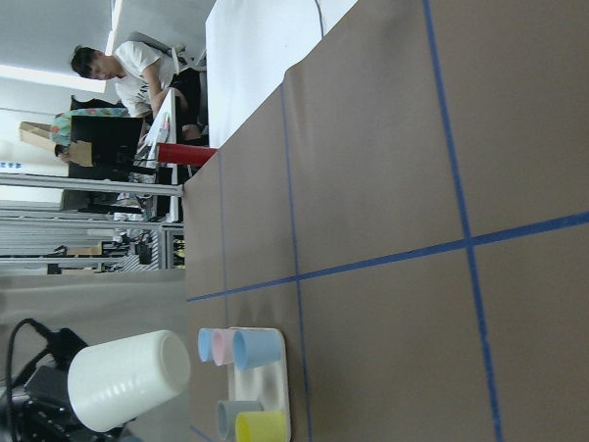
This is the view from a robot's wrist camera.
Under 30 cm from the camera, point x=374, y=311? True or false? false
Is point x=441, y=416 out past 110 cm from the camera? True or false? false
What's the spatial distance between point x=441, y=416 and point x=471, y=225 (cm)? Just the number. 22.2
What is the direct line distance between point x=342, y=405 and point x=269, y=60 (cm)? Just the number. 91.0
